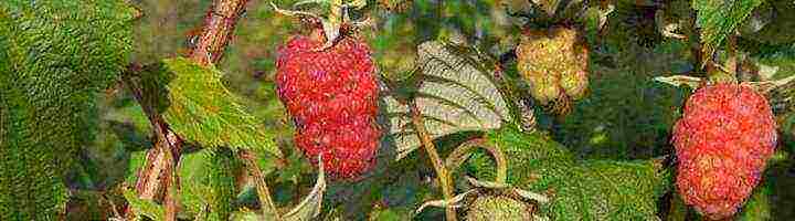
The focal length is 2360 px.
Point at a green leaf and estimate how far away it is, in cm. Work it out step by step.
Location: (203, 107)
Edge pixels: (147, 72), (281, 155)
Span in pixels = √((281 − 147)² + (155 − 72)²) = 158 px
Real span ≈ 2.7 cm
Distance from the camera = focal length × real span / span in pixels = 2360 × 2.7 / 158 = 40.3 cm
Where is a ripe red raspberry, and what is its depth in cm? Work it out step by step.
Location: (331, 103)
Edge pixels: (309, 38), (357, 177)
Span in pixels = √((357 − 309)² + (177 − 38)²) = 147 px
Real span ≈ 2.4 cm
Distance from the camera = focal length × real span / span in pixels = 2360 × 2.4 / 147 = 38.5 cm
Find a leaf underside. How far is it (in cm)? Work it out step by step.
Location: (448, 96)
Edge pixels: (390, 128), (494, 72)
Span in pixels = √((494 − 390)² + (128 − 72)²) = 118 px
Real span ≈ 2.5 cm
Distance from the camera = focal length × real span / span in pixels = 2360 × 2.5 / 118 = 50.0 cm
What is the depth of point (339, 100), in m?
0.383
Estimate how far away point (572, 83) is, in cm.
46.7
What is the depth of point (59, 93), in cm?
36.0
